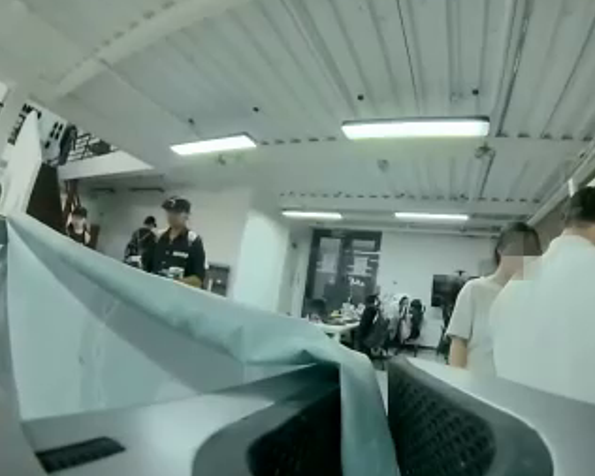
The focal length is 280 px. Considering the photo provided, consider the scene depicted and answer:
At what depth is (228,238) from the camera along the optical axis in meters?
5.132

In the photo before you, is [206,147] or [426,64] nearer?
[426,64]

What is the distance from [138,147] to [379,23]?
3.938 meters

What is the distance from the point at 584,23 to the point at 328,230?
4743 mm

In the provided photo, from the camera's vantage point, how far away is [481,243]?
4.338 metres

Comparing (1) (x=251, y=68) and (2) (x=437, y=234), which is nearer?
(1) (x=251, y=68)

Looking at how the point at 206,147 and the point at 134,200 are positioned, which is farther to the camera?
the point at 134,200

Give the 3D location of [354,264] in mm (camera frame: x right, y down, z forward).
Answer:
(1014, 484, 5052)

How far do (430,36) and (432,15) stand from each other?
0.168m

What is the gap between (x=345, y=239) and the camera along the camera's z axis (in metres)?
5.199

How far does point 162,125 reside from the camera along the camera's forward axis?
3.608 metres

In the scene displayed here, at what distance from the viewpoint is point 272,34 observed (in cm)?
186.4

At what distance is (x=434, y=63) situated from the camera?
1696mm

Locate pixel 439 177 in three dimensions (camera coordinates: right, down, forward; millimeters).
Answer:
(1942, -845, 3529)

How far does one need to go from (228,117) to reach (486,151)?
2765 mm

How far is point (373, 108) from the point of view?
244.0cm

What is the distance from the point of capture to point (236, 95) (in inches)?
107.27
